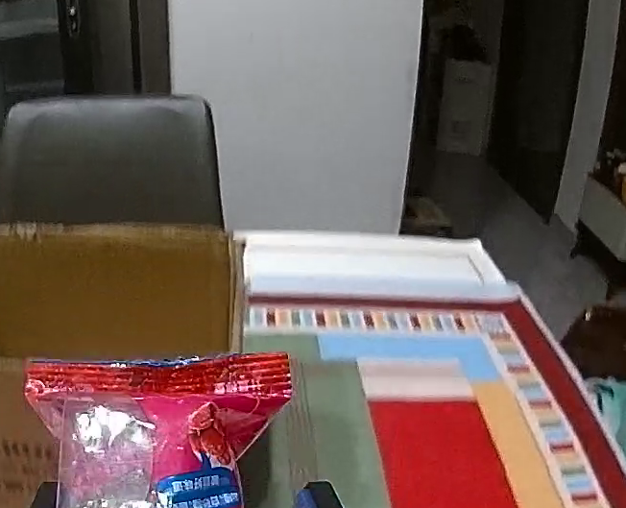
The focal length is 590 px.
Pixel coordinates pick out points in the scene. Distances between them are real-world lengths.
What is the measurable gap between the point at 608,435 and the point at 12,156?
0.933 meters

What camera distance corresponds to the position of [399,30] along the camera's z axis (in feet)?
4.366

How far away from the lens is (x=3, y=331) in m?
0.401

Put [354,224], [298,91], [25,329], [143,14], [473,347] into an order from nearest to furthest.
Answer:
[25,329], [473,347], [143,14], [298,91], [354,224]

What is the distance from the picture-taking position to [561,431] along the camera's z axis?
0.458 m

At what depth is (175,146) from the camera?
0.928 meters

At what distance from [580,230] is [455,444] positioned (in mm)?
2314

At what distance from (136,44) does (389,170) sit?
2.253 feet

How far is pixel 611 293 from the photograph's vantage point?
2.212 m

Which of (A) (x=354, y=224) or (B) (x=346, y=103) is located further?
(A) (x=354, y=224)

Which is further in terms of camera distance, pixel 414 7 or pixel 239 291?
pixel 414 7

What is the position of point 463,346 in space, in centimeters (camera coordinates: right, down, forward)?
(14.8, 8.5, 56.0)

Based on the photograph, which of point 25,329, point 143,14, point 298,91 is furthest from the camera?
point 298,91

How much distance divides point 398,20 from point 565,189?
166.5cm

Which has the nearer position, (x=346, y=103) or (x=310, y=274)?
(x=310, y=274)

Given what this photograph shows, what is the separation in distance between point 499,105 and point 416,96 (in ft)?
7.194

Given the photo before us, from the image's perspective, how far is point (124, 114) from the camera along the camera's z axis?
91.9 centimetres

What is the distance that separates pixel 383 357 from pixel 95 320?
10.17 inches

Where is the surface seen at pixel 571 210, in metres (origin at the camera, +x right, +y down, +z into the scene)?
(1.210, -0.228, 2.572)

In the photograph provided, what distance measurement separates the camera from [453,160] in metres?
3.493

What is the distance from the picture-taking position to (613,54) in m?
2.156

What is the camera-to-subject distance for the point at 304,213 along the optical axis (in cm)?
152.3

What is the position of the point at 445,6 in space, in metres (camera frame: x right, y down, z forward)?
(0.884, -1.545, 3.430)
